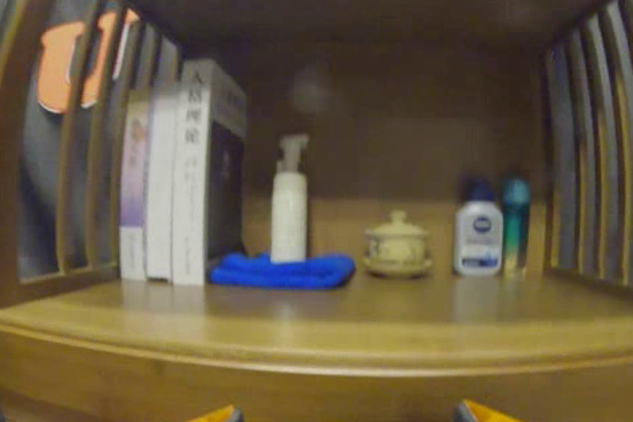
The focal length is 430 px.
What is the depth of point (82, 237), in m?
0.377
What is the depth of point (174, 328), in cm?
26.5
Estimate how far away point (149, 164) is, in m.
0.421
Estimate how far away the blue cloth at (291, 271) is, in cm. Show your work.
Actual size: about 14.5 cm
Opposite edges: (213, 270), (352, 272)
Apparent size = sqrt((352 - 213)^2 + (272 - 270)^2) = 139 px
Distance = focal length * actual size / apparent size = 430 * 14.5 / 139 = 44.9 cm
